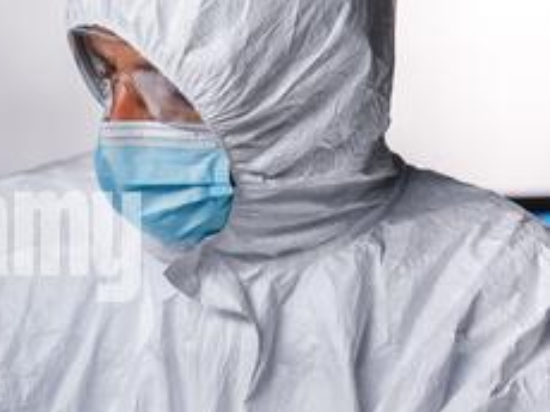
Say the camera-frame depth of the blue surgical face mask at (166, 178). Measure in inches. roughly 86.2 inches
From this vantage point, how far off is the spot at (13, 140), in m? roughly 3.443 metres
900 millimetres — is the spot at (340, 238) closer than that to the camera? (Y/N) N
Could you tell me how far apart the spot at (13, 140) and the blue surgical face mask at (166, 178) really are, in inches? roughly 49.6 inches
